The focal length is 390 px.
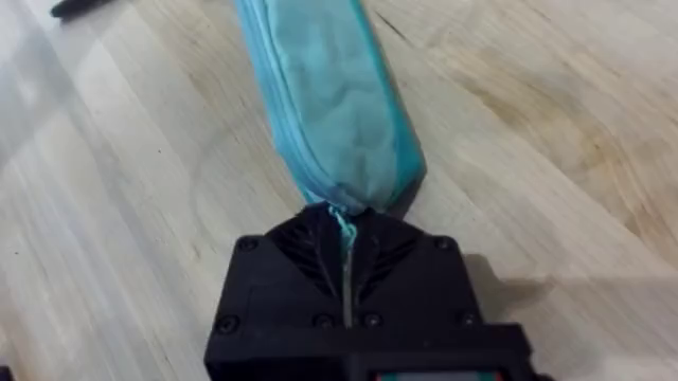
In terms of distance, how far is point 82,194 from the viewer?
1.080 ft

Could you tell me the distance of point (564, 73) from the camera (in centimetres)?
22.4

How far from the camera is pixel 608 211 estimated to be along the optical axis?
20.3cm

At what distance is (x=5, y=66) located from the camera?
0.399m

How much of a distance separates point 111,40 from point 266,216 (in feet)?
0.780

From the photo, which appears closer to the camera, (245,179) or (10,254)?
(245,179)

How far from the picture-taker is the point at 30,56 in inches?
15.33

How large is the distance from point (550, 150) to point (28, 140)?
44.1 centimetres

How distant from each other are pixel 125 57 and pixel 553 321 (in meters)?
0.383

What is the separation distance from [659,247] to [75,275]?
397 mm

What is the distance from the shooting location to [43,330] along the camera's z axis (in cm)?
31.4

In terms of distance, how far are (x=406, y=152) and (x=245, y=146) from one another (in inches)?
5.05

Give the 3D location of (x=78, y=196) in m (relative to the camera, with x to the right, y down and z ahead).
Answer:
(-0.226, 0.010, 0.330)

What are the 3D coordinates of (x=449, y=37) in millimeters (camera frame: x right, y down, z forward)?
(68, -96, 250)

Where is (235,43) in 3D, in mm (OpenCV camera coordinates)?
(-86, -112, 307)

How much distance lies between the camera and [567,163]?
0.214m

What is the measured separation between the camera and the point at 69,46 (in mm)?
372

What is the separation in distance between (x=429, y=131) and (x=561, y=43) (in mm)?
91

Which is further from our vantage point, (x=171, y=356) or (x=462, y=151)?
(x=171, y=356)

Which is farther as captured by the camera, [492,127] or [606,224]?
[492,127]

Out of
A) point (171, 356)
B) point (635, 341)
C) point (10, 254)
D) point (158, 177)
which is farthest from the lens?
point (10, 254)

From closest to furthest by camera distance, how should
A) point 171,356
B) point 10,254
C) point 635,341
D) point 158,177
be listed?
point 635,341 → point 171,356 → point 158,177 → point 10,254

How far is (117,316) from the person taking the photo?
0.294 m
